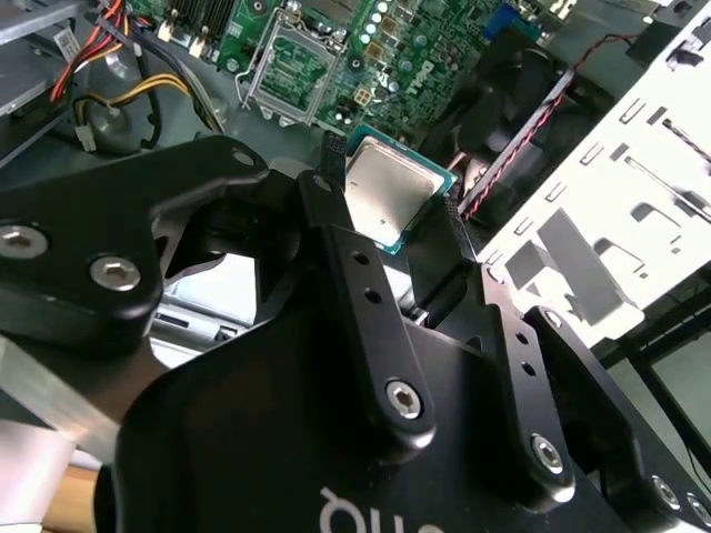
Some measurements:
Query: What depth would a depth sensor at the camera report for the surface at x=287, y=415? Roughly is fine.
Result: 6 centimetres
Query: Say whether the surface at x=670, y=501 is located less than 20 centimetres from the camera that shot this. (Y/N)
Result: Y
Query: Is the surface at x=622, y=84 or is the surface at x=126, y=255 the farther one from the camera?
Result: The surface at x=622, y=84
